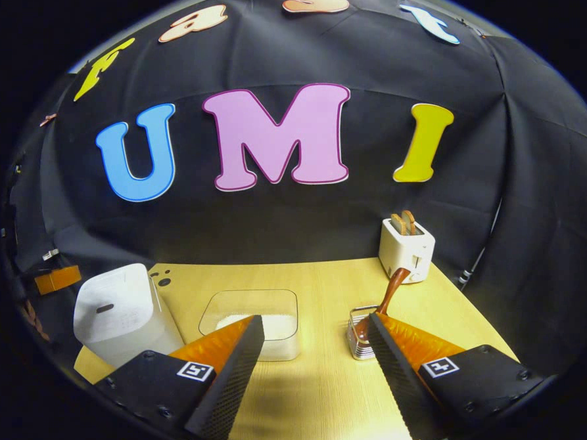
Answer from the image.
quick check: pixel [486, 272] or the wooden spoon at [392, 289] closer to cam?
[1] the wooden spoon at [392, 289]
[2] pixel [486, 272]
[1]

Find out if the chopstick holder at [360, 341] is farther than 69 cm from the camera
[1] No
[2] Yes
[1]

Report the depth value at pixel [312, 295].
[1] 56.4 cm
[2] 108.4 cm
[1]

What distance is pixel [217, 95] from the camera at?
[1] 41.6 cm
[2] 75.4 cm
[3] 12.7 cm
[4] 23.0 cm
[1]

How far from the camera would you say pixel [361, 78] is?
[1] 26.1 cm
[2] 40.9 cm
[2]

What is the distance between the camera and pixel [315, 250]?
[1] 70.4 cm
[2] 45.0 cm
[1]

